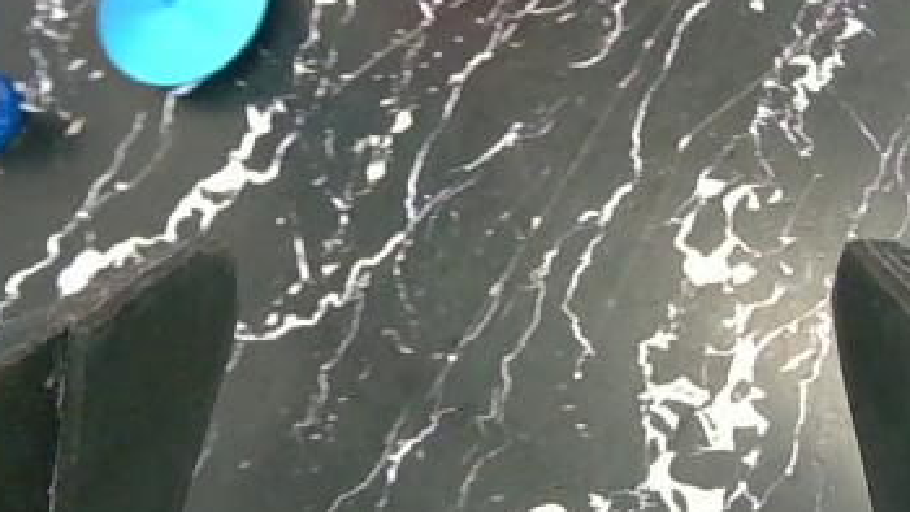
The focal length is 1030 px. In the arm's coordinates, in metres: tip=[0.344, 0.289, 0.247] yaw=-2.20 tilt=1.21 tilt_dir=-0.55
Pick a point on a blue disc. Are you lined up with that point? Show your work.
Blue disc: pixel (175, 42)
Spot straight below the gripper: (691, 387)
Gap right in the image ≈ -0.201 m
Gap up in the image ≈ 0.139 m
Image right, in the arm's axes = (cos(yaw), sin(yaw)) = (cos(-2.20), sin(-2.20)) = (-0.589, -0.808)
Image up, in the arm's axes = (-sin(yaw), cos(yaw)) = (0.808, -0.589)
Move = gap right × image right + gap up × image up = -0.201 × (-0.589, -0.808) + 0.139 × (0.808, -0.589) = (0.231, 0.081) m
Target = tip + move = (0.344, 0.289) + (0.231, 0.081) = (0.575, 0.370) m
Distance to move = √(0.231² + 0.081²) = 0.245 m
Lined up (within 0.02 m)? 0.245 ≥ 0.02, so no
